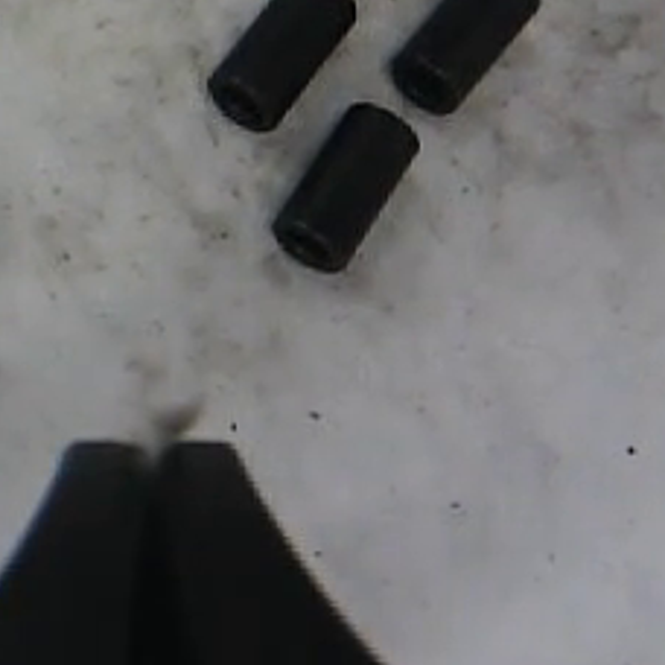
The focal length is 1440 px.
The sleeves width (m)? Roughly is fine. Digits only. 0.02
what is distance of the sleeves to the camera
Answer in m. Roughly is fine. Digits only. 0.30
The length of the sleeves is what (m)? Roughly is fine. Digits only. 0.04
